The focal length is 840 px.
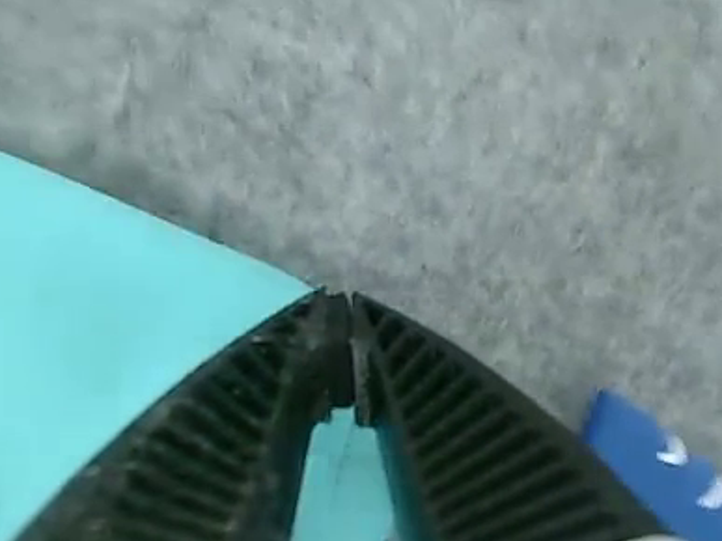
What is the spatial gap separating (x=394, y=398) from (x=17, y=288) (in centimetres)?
8.6

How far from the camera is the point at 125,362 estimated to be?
171 mm

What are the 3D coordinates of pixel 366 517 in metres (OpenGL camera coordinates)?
(0.001, -0.054, -0.191)

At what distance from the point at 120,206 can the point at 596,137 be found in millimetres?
121

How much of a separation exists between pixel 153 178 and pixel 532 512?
117mm

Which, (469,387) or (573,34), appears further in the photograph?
(573,34)

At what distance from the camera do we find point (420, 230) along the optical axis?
200 millimetres

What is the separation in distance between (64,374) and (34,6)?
0.072m

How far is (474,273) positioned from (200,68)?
0.263ft

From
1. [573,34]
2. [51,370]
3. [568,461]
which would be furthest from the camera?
[573,34]

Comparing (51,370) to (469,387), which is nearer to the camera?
(469,387)

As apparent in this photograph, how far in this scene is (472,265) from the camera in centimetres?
20.6

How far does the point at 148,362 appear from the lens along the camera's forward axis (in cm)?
17.2

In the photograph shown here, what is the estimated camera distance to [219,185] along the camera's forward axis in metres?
0.184

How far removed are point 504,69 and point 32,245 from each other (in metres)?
0.115

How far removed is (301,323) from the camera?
0.429ft

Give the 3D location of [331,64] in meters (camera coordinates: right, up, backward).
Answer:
(-0.007, 0.047, -0.191)

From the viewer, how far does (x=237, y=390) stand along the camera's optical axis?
0.114m

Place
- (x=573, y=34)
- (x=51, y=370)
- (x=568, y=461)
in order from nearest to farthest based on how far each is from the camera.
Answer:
(x=568, y=461)
(x=51, y=370)
(x=573, y=34)

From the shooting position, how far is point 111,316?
16.9cm

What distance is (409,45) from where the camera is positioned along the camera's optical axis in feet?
0.647

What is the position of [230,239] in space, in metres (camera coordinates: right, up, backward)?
(-0.028, 0.007, -0.185)

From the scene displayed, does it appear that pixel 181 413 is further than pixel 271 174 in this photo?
No
